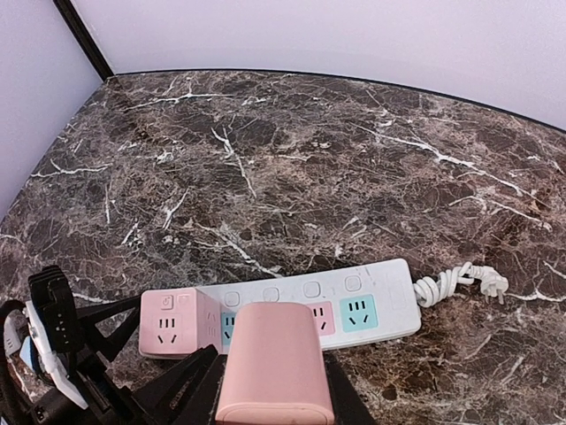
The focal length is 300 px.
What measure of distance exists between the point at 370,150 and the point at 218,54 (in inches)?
15.66

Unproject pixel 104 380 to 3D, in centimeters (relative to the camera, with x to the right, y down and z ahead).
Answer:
(-13.0, 12.8, 18.3)

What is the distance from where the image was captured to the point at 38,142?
0.604m

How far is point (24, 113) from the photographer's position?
54.4 centimetres

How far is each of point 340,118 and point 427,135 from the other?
13.8 cm

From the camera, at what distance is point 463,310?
0.279m

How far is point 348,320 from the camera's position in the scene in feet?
0.899

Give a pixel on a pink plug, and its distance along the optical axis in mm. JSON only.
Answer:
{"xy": [274, 359], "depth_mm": 71}

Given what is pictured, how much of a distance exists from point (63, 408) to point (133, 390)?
169 millimetres

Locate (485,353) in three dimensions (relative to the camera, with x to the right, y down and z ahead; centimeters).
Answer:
(22.8, 15.2, 24.9)

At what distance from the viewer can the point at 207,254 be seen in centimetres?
37.3

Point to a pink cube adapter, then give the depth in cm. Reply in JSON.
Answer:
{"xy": [168, 329], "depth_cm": 23.9}

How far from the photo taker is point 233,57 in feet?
1.897

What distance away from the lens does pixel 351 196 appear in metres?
0.378

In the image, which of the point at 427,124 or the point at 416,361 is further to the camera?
the point at 427,124

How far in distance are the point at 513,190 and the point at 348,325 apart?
0.307 metres

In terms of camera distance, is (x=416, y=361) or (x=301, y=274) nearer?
(x=416, y=361)

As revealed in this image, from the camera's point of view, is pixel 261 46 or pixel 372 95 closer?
pixel 372 95

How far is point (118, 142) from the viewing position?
0.530 metres
